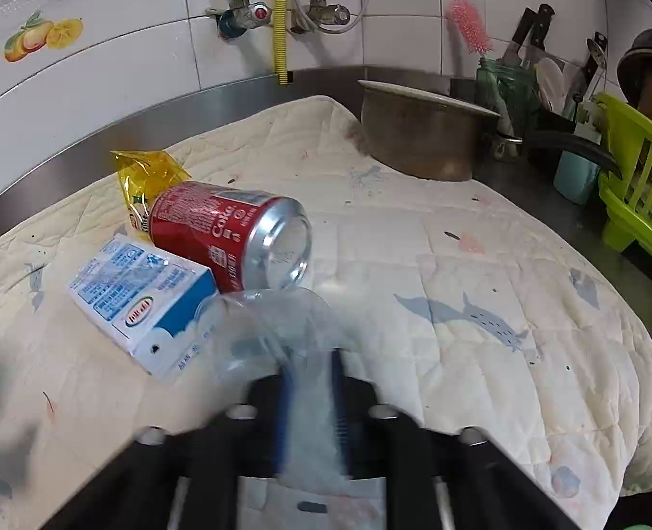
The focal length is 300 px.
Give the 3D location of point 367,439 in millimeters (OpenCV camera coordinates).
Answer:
(13, 49, 73)

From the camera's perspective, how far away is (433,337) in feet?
0.535

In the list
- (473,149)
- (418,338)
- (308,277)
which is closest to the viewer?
(418,338)

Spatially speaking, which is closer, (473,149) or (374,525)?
(374,525)

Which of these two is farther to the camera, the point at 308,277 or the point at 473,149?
the point at 473,149

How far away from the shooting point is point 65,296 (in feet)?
0.637

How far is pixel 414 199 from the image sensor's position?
0.930 feet

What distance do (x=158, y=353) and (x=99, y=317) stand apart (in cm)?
4.4

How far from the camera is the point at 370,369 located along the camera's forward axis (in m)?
0.150

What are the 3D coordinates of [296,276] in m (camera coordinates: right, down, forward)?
(-0.019, 0.007, 0.185)

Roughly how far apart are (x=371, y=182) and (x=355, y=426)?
27.7 centimetres

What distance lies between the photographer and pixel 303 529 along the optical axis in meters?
0.088

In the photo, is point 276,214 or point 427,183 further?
point 427,183

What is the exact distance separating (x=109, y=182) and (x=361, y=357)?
31.6 centimetres

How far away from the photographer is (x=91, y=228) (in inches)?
10.00

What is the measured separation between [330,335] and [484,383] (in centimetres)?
9.4

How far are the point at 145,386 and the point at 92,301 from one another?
0.061m

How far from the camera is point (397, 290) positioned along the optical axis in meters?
0.192

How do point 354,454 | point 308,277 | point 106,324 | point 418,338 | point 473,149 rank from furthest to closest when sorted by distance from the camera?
point 473,149
point 308,277
point 418,338
point 106,324
point 354,454

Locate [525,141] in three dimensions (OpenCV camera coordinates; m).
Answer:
(0.233, -0.146, 0.263)

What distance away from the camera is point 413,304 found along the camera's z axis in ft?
0.599

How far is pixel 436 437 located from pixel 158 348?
0.425 ft

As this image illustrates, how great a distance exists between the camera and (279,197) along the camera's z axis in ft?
0.527
